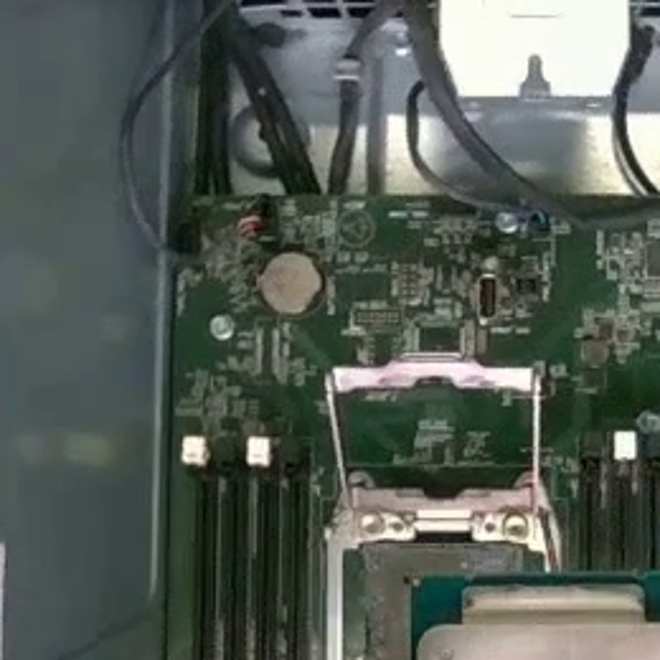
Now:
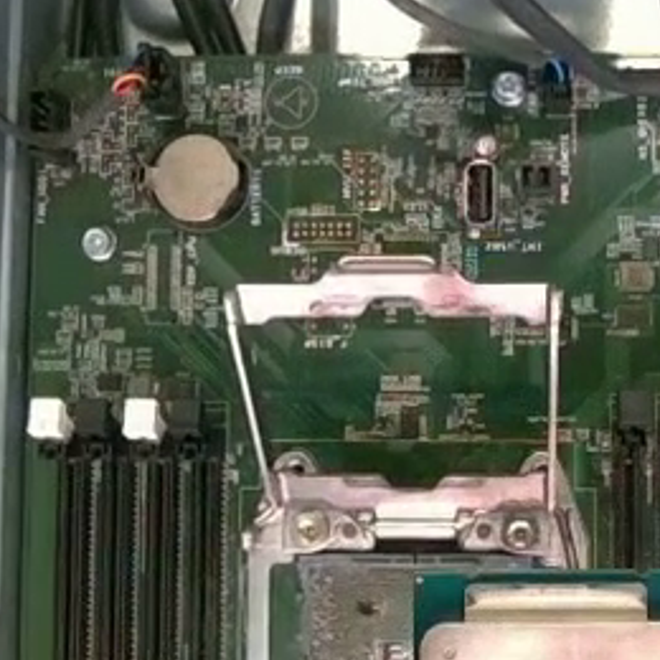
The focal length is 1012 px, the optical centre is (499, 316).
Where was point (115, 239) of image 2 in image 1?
[233, 324]
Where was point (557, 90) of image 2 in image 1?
[540, 225]
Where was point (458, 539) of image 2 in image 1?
[471, 532]
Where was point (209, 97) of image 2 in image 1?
[298, 224]
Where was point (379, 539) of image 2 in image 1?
[418, 532]
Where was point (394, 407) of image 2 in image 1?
[428, 442]
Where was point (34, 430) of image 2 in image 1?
[185, 458]
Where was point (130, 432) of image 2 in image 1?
[250, 460]
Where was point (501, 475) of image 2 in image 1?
[501, 489]
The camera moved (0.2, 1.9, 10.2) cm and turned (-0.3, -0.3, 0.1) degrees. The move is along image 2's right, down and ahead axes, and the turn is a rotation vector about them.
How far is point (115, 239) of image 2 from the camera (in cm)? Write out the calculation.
In image 1: (233, 324)
Lens distortion: small
Corrected for the turn = (233, 324) rotated by (0.3, 0.3, -0.1) degrees = (239, 319)
Disparity in x = 239 - 115 = 124 px
Pixels from centre = 239 - 499 = -260 px
Depth = (focal length × move right - pixels from centre × move ahead) / disparity = (1012 × 0.2 - (-260) × 10.2) / 124 = (202.4 - (-2652)) / 124 = 2854.4 / 124 = 23.0 cm
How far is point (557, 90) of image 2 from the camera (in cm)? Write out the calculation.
In image 1: (540, 225)
Lens distortion: small
Corrected for the turn = (540, 225) rotated by (0.3, 0.3, -0.1) degrees = (545, 220)
Disparity in y = 220 - 90 = 130 px
Pixels from centre = 220 - 316 = -96 px
Depth = (focal length × move down - pixels from centre × move ahead) / disparity = (1012 × 1.9 - (-96) × 10.2) / 130 = (1922.8 - (-979.2)) / 130 = 2902 / 130 = 22.3 cm
